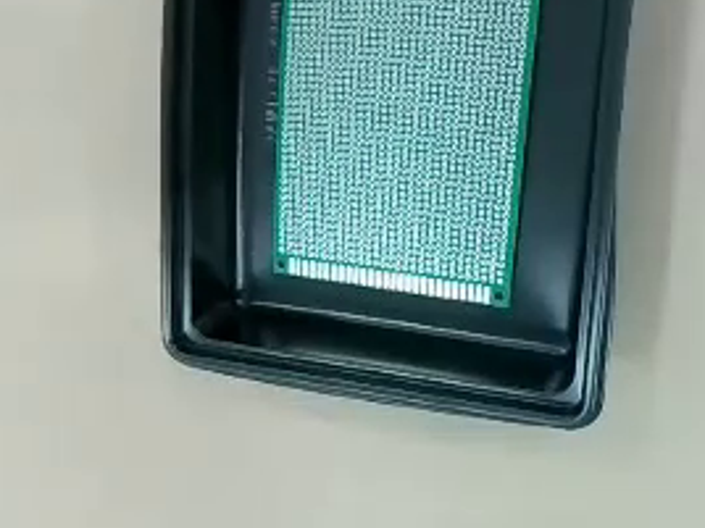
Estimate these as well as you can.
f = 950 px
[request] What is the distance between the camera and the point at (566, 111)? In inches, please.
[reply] Approximately 10.4 inches
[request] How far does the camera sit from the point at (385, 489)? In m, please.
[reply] Approximately 0.320 meters
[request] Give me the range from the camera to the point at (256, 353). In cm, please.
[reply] Approximately 29.2 centimeters
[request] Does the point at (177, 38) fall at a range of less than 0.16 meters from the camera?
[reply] Nope
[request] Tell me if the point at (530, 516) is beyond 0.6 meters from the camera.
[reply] Nope
